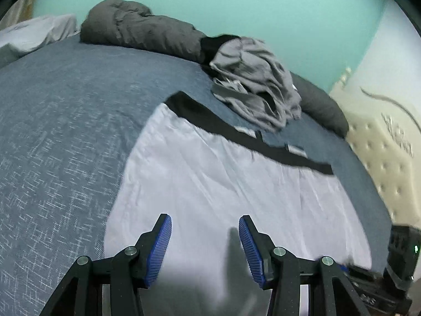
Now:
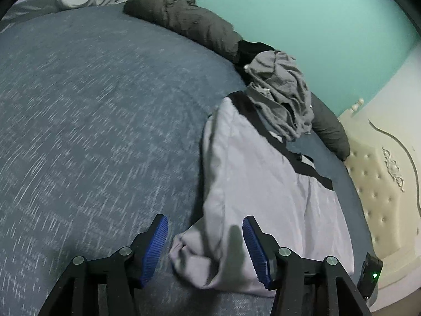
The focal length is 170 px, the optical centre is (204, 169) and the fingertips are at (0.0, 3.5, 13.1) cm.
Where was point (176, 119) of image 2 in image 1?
[106, 152]
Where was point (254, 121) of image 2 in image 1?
[207, 123]
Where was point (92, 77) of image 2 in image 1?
[30, 129]
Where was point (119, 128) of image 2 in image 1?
[45, 180]
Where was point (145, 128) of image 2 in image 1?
[69, 175]
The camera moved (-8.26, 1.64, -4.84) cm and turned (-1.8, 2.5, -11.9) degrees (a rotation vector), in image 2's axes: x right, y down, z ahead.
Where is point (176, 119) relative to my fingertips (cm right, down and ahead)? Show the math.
In image 1: (106, 152)
Lens distortion: too large to triangulate
Depth ≈ 22.4 cm
Right of the camera ≈ -3.8 cm
Down from the camera ≈ -6.8 cm
From the fingertips = (right, down, depth) - fingertips = (-3.8, -6.8, 22.4) - (0.0, 3.5, 13.1) = (-3.8, -10.3, 9.3) cm
Between the fingers? no
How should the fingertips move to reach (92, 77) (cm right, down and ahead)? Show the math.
In image 1: (30, 129)
Lens distortion: too large to triangulate
Depth ≈ 17.3 cm
Right of the camera ≈ -15.8 cm
Down from the camera ≈ -13.0 cm
From the fingertips = (right, down, depth) - fingertips = (-15.8, -13.0, 17.3) - (0.0, 3.5, 13.1) = (-15.8, -16.5, 4.2) cm
Between the fingers? no
